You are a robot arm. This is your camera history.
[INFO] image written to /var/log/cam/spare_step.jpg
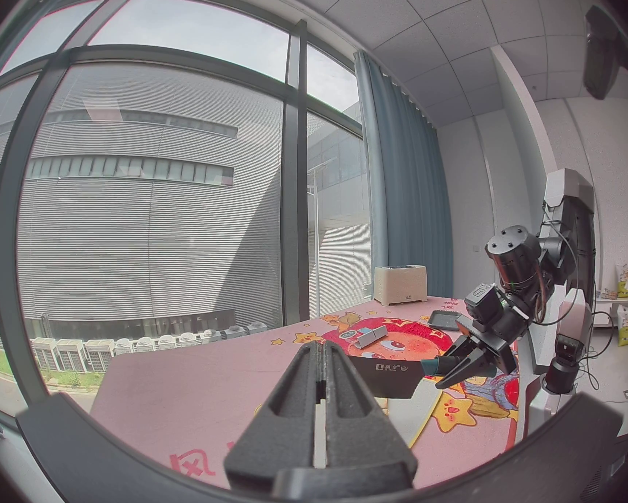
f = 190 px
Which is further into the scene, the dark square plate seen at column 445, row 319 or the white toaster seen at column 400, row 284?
white toaster
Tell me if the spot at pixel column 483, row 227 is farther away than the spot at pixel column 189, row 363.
Yes
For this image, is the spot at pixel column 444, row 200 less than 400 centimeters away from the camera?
Yes
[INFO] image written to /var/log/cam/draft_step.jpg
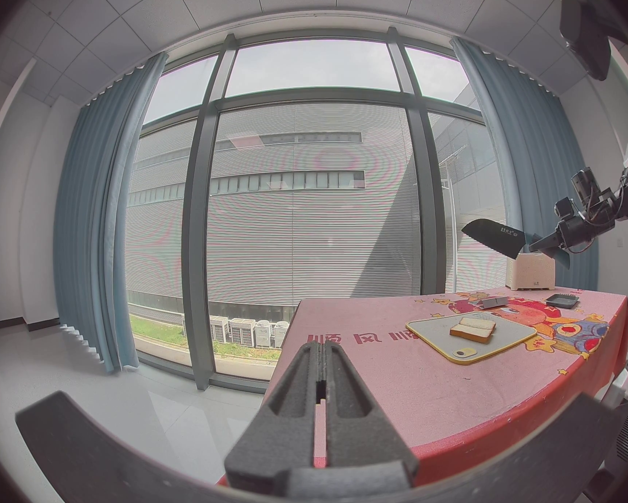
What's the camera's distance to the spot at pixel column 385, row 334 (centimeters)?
35.8
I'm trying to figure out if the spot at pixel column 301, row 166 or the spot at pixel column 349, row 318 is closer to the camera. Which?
spot at pixel column 349, row 318
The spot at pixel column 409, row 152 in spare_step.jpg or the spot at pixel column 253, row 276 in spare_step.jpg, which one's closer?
spot at pixel column 253, row 276 in spare_step.jpg
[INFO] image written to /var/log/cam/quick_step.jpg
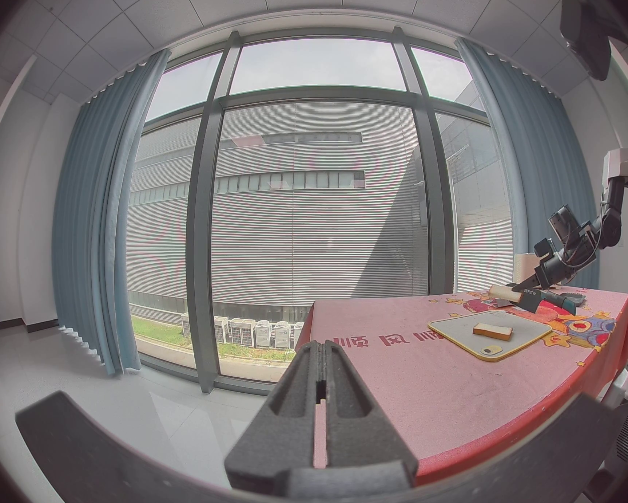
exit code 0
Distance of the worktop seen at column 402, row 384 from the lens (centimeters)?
19.8
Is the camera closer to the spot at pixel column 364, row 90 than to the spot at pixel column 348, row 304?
No
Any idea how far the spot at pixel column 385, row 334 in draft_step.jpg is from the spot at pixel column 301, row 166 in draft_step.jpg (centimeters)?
106.2
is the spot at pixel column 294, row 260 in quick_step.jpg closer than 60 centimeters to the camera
No
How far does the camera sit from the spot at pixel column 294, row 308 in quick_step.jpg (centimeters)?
111.0
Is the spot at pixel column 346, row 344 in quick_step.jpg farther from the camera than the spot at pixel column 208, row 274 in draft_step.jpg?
No
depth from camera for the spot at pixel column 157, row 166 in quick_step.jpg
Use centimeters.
110.9
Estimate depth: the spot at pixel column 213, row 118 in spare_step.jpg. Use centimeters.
78.3
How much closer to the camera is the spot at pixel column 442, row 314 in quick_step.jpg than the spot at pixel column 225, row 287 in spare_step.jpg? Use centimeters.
41.5
